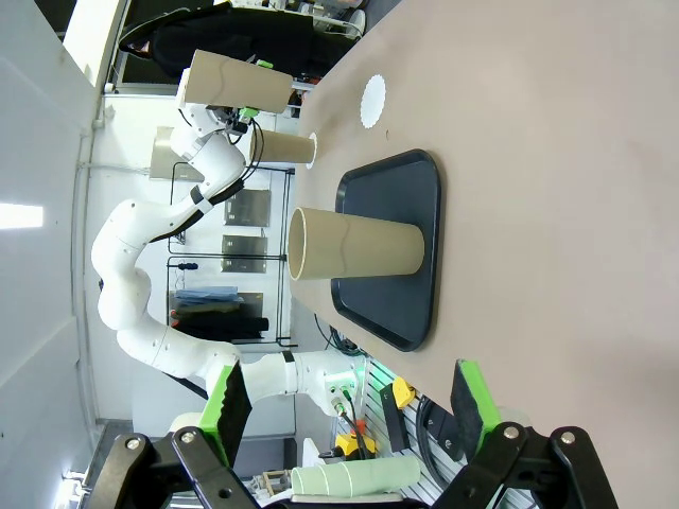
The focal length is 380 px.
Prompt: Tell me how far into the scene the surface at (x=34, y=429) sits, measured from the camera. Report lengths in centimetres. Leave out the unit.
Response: 230.3

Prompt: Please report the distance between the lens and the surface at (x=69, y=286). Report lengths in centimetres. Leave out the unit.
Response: 336.0

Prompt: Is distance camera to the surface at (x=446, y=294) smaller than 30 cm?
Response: No.

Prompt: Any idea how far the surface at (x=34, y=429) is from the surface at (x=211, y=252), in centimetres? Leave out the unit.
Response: 260.7

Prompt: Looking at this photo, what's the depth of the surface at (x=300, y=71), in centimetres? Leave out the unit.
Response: 229.5

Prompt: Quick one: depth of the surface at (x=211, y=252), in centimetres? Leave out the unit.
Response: 401.5

